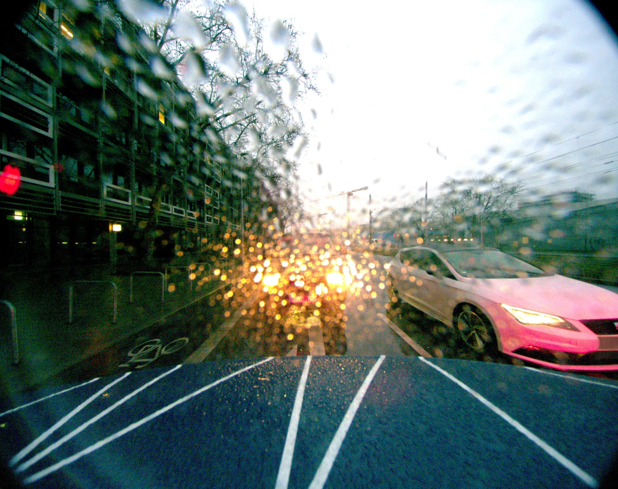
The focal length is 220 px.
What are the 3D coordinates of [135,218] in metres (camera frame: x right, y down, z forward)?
(-13.12, -2.12, 16.31)

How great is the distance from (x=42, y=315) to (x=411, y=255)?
8915 mm

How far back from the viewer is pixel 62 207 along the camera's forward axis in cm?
1134

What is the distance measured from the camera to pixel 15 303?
20.3ft

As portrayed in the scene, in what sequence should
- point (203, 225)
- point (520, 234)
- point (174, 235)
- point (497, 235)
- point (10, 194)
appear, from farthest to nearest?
1. point (497, 235)
2. point (520, 234)
3. point (203, 225)
4. point (174, 235)
5. point (10, 194)

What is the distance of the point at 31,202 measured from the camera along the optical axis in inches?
399

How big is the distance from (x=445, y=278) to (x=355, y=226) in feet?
125

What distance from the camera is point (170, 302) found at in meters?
6.47

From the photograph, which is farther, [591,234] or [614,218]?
[591,234]

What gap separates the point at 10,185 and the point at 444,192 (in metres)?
68.5

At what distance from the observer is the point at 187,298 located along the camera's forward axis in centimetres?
710

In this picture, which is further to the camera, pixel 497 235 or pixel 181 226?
pixel 497 235

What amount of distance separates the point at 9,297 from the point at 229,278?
22.7 feet

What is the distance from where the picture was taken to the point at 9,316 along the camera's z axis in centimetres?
519

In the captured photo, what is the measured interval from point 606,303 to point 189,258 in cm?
2795

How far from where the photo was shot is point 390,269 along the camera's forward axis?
572 centimetres

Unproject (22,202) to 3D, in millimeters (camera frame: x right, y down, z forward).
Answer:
(-13713, -2094, 10328)

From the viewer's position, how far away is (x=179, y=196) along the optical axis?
2471 centimetres

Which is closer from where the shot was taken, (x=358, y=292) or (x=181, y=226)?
(x=358, y=292)

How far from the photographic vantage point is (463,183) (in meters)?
68.1

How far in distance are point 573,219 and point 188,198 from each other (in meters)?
56.4

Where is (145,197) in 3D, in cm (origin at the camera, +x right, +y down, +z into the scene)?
(-1476, -446, 1946)

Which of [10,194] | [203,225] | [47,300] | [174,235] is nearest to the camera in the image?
[47,300]
